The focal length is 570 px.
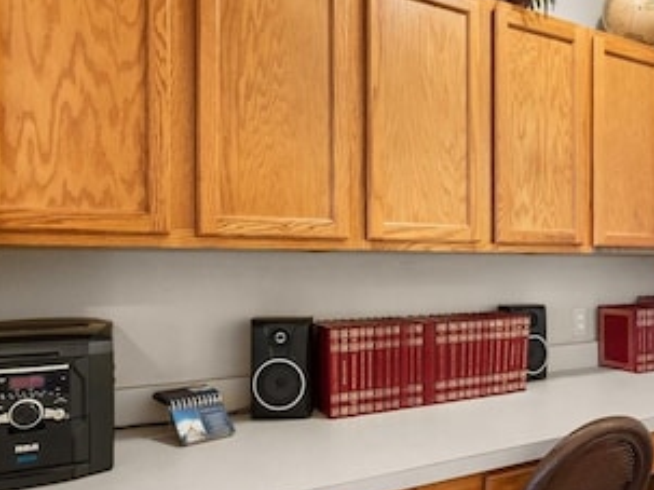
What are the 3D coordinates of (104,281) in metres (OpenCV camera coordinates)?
(-0.59, 0.11, 1.65)

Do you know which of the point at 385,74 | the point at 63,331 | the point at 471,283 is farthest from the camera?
the point at 471,283

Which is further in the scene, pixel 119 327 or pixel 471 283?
pixel 471 283

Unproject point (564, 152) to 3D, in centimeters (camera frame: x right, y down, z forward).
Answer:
(82, -31, 190)

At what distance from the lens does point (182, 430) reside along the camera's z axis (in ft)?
4.73

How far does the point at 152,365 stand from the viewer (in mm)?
1668

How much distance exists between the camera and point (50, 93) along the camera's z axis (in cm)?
133

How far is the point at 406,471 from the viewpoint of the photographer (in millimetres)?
1190

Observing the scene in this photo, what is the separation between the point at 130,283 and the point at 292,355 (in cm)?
49

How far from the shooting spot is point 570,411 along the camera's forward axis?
63.1 inches

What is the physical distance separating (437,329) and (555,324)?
81cm

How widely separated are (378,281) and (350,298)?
0.40 ft

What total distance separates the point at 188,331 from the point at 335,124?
2.39 feet

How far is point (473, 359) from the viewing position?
1808 mm

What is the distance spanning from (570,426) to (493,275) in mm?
811

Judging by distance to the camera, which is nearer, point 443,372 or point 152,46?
point 152,46

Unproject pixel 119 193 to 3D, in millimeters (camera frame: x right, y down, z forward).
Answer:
(-450, -109, 1366)

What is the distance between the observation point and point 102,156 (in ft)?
4.45

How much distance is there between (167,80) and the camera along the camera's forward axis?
141cm

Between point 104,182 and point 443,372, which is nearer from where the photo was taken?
point 104,182

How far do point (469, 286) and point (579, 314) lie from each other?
581 millimetres

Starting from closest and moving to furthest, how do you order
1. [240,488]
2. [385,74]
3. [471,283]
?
[240,488], [385,74], [471,283]

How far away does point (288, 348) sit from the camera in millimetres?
1645
